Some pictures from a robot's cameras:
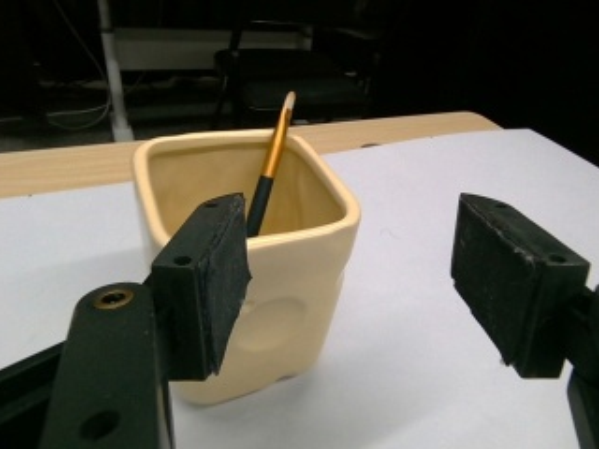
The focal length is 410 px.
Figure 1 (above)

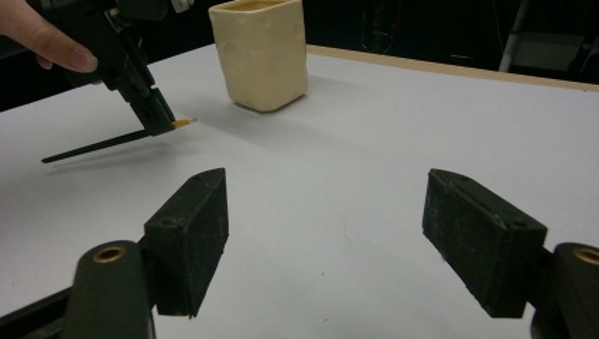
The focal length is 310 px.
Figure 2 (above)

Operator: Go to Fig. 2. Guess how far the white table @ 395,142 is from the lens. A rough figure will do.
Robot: It's roughly 11 in from the lens.
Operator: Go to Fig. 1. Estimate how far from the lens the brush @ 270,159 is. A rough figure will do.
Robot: Approximately 8 in.
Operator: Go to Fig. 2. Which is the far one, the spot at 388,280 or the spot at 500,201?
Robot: The spot at 388,280 is more distant.
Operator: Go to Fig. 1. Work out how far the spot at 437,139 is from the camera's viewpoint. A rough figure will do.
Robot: I'd estimate 18 in.
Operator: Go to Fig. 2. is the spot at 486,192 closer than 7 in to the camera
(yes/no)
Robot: yes
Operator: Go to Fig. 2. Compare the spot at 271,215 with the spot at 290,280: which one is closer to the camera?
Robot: The spot at 290,280 is in front.
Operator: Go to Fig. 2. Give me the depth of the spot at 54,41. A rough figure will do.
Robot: It's roughly 8 in from the lens.
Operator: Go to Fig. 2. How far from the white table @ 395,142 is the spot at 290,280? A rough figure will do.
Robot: The distance is about 7 in.
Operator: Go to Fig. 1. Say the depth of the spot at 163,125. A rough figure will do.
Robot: Maybe 68 in.
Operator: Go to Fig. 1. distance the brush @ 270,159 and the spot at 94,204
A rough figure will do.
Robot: About 7 in.
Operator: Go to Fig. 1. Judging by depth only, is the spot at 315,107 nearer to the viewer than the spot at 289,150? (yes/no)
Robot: no
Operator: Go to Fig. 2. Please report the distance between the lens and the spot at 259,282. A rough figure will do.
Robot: That's 7 in.
